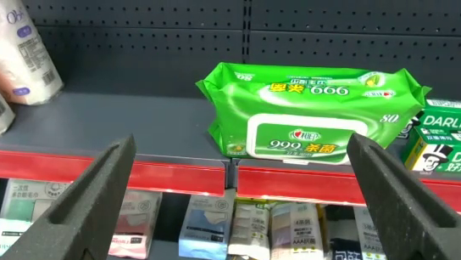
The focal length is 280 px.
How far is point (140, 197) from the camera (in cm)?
76.0
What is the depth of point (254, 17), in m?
0.494
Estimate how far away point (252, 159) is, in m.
0.325
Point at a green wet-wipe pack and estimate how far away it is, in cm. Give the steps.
Location: (291, 110)
Edge pixels: (216, 111), (409, 118)
Size in pixels = sqrt((409 - 216)^2 + (118 - 111)^2) = 193 px
Physical size: about 18.3 cm
Depth = focal length * physical size / size in pixels = 280 * 18.3 / 193 = 26.5 cm
